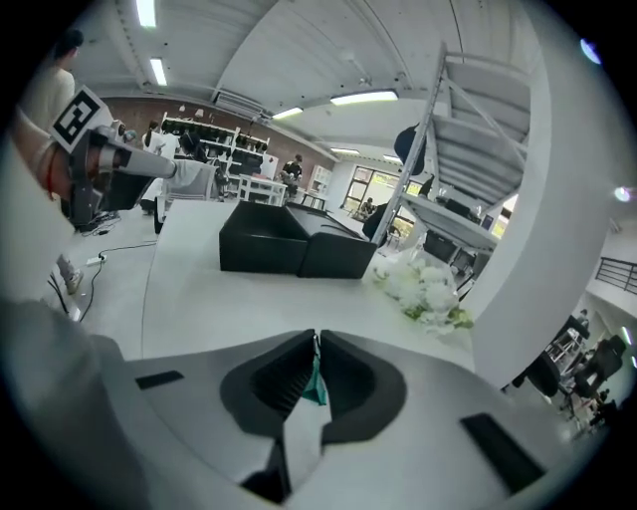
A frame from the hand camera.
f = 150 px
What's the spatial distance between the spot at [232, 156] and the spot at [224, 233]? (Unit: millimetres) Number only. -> 4959
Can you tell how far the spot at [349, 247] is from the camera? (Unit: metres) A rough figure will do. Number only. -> 0.26
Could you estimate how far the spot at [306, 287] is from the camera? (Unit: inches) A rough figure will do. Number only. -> 9
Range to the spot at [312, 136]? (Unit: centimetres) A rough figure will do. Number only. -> 452
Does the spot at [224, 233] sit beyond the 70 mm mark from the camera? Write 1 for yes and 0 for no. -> 1
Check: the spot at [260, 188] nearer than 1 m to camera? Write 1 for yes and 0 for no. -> 0
